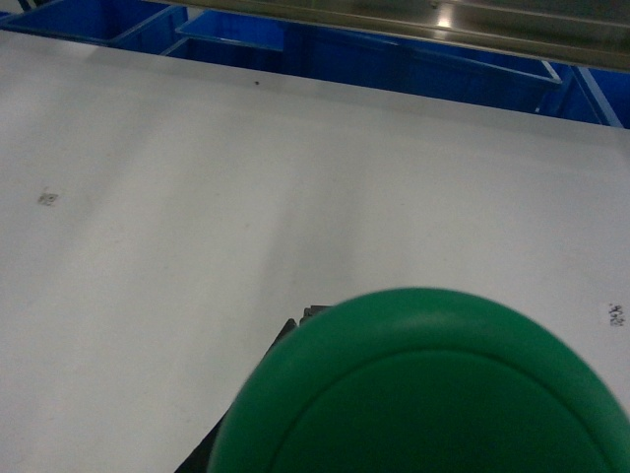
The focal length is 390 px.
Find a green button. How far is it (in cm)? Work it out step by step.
Location: (423, 389)
Edge pixels: (247, 380), (600, 380)
Size in pixels = 600 − 247 = 353 px
Actual size ≈ 6.0 cm
Distance = focal length × actual size / size in pixels = 390 × 6.0 / 353 = 6.6 cm
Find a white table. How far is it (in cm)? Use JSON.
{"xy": [247, 168], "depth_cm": 35.6}
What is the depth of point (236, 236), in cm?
31.1
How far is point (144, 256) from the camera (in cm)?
29.7
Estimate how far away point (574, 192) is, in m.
0.365
